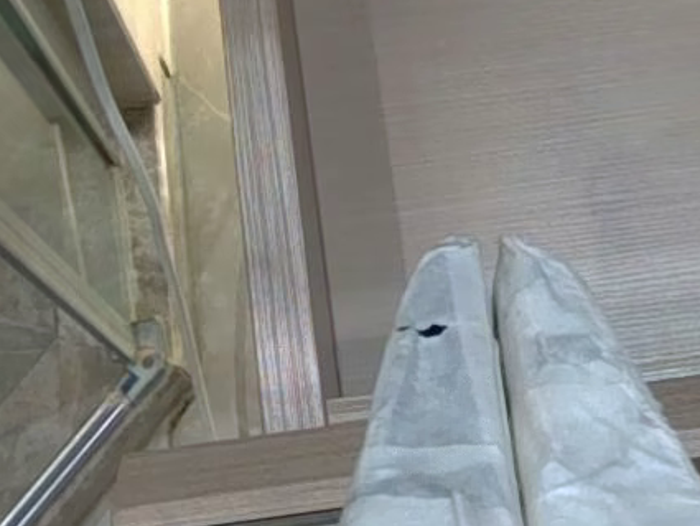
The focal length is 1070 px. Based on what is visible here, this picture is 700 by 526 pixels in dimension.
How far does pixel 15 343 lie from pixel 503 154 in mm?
367

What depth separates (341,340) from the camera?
1.393 feet

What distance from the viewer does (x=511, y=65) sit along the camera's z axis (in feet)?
1.517

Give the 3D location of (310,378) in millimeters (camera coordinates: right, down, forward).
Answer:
(-11, 32, 292)

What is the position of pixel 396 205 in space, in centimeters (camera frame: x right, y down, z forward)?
(1.9, -2.3, 44.4)

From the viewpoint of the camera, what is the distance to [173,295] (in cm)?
68.3

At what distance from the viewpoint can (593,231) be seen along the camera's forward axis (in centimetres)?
43.8

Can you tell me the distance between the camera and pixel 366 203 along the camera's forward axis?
0.445 metres

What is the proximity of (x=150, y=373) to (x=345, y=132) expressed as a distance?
10.14 inches

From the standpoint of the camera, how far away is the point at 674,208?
44.0 centimetres

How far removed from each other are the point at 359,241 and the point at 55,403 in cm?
29.5

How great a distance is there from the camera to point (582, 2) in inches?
18.52

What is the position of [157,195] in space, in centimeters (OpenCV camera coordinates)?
(-12.6, -4.2, 70.6)

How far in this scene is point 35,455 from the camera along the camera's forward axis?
25.22 inches

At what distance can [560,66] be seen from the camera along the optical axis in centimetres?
46.2
